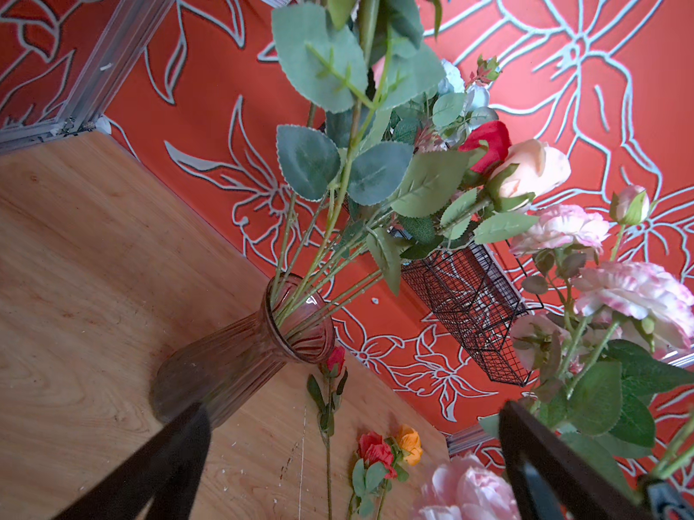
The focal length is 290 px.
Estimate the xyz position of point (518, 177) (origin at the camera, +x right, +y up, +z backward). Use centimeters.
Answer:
(14.0, 6.3, -23.3)

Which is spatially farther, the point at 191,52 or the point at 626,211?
the point at 191,52

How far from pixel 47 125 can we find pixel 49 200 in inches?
6.55

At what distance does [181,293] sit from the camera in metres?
0.459

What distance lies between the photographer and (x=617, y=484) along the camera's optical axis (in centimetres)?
18.5

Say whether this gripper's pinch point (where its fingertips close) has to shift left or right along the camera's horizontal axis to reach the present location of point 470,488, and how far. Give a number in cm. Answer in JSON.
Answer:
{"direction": "right", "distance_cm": 7.3}

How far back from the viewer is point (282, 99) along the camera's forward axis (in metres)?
0.486

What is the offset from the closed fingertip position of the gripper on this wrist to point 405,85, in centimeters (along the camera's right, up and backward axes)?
(2.6, 12.3, -3.5)

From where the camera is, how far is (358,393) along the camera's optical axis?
2.252ft

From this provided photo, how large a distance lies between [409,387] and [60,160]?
86.5 centimetres

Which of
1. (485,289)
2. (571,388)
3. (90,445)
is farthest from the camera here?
(485,289)

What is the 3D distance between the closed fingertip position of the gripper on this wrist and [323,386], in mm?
549

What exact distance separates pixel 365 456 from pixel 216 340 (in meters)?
0.403

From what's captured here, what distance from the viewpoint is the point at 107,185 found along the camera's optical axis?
0.451 m

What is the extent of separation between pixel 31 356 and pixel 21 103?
0.345 metres

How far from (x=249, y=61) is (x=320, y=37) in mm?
442

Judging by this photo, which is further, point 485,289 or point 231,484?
point 485,289

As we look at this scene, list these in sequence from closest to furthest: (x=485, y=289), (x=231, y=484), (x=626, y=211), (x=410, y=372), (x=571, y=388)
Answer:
1. (x=571, y=388)
2. (x=626, y=211)
3. (x=231, y=484)
4. (x=485, y=289)
5. (x=410, y=372)

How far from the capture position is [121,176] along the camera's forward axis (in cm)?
47.8

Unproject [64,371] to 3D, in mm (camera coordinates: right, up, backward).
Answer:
(-290, -106, -309)

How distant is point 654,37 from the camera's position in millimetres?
407

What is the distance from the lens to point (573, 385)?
0.714 feet

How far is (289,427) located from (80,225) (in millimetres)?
409

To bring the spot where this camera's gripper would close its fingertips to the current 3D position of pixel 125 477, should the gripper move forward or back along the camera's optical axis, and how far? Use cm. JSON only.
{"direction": "back", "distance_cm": 2.7}

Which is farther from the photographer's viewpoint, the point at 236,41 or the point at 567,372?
the point at 236,41

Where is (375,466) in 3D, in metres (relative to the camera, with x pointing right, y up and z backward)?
(0.053, -0.356, -0.549)

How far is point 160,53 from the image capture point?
0.459 m
